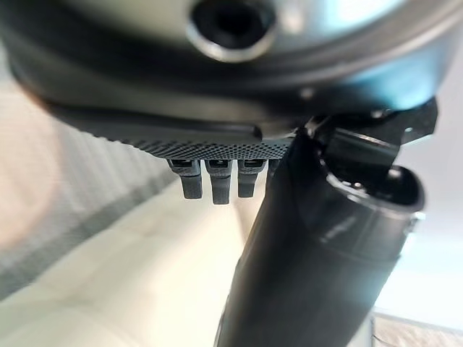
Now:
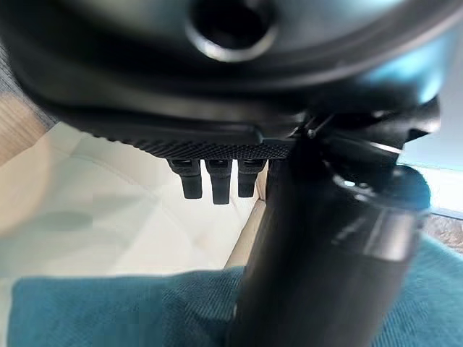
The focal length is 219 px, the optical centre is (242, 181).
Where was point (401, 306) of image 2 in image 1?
out of view
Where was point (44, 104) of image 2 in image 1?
on the gripper
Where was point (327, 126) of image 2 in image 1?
on the gripper
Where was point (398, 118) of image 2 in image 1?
on the gripper
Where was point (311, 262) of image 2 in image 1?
on the gripper
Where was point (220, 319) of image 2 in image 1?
out of view
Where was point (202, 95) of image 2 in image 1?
on the gripper
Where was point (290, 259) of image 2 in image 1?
on the gripper
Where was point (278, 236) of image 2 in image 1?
on the gripper
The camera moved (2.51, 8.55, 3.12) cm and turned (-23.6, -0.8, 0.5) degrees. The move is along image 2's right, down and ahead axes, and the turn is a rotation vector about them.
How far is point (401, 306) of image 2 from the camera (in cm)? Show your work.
In image 1: out of view, so can't triangulate
Depth ~ 8.2 cm
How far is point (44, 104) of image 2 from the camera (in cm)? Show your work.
In image 1: it moves with the camera, so can't triangulate
Depth ~ 5.4 cm
